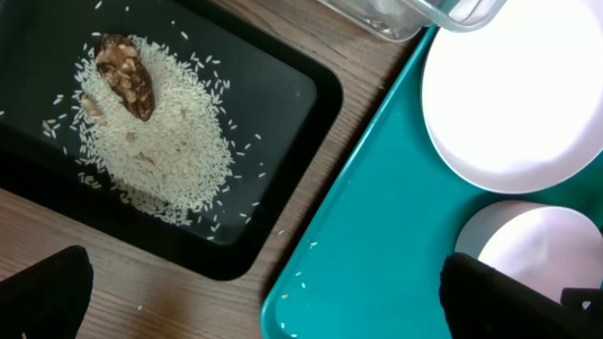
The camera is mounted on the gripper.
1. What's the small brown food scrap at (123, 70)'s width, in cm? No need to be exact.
3
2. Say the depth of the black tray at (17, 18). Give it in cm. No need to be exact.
27
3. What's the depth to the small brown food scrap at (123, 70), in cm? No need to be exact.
26
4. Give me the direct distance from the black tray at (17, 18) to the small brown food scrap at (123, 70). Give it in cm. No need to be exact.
9
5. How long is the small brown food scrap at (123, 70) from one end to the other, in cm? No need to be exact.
7
